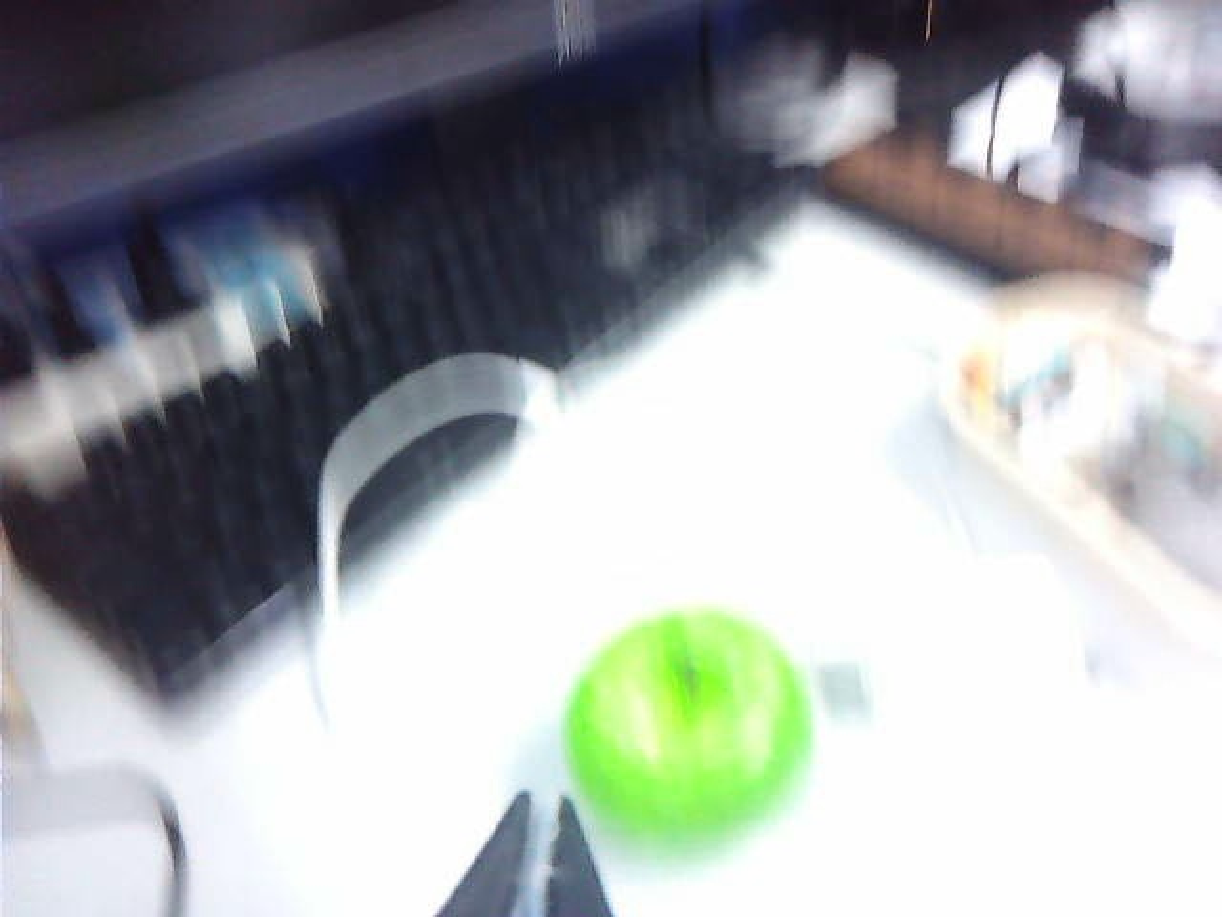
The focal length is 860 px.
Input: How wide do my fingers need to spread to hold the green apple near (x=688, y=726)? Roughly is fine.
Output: Close to 7 centimetres.
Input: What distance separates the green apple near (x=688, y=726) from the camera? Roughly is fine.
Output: The green apple near (x=688, y=726) sits about 24 centimetres away.
